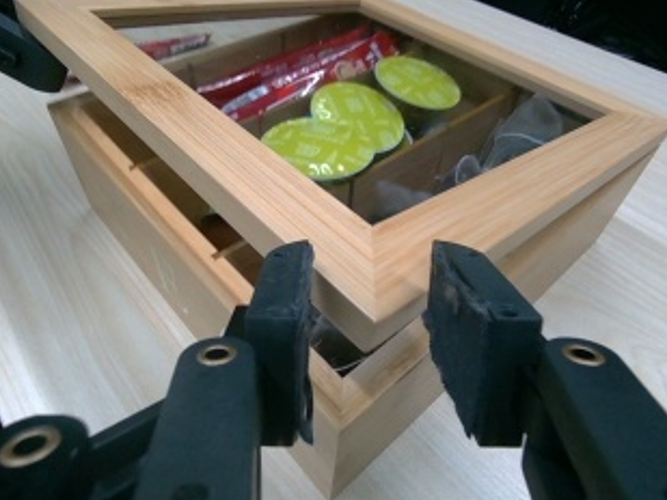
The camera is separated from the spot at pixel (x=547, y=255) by 8.5 in.
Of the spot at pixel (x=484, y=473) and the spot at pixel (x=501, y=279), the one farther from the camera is the spot at pixel (x=484, y=473).
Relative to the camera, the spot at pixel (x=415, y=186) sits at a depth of 9.7 in.
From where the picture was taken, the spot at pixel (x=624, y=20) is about 71.8 in away.
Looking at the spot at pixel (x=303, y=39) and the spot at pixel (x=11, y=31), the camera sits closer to the spot at pixel (x=11, y=31).
